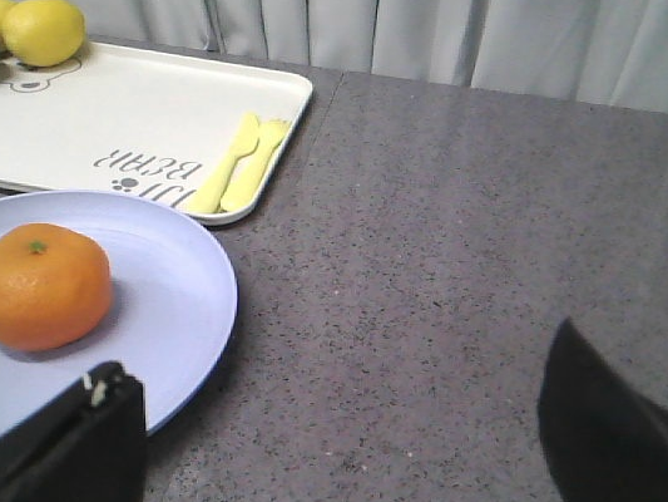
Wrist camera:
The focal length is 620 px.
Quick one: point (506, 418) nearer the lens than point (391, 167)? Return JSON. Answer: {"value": true}
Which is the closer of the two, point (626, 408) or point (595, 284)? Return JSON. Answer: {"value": "point (626, 408)"}
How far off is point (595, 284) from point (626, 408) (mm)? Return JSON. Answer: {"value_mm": 379}
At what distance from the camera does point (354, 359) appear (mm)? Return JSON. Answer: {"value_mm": 371}
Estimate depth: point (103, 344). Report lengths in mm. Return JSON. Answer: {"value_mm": 364}
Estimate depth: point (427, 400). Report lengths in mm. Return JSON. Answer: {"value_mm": 352}
